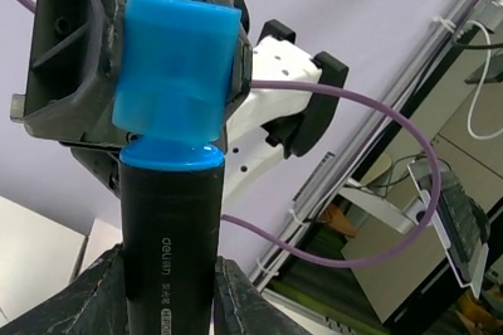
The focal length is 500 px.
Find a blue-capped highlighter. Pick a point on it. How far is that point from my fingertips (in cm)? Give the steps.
Where the fingertips would meet: pixel (168, 267), depth ≈ 14.9 cm
Blue-capped highlighter: pixel (172, 87), depth ≈ 11.3 cm
Ahead = object depth − fingertip depth = 11.3 − 14.9 = -3.6 cm
Right of the fingertips ≈ 0.2 cm
Down from the fingertips ≈ -4.5 cm
Straight-line distance = √(ahead² + right² + down²) = √((-3.6)² + 0.2² + (-4.5)²) = 5.8 cm
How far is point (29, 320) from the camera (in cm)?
8.7
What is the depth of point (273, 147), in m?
0.51
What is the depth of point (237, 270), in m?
0.14
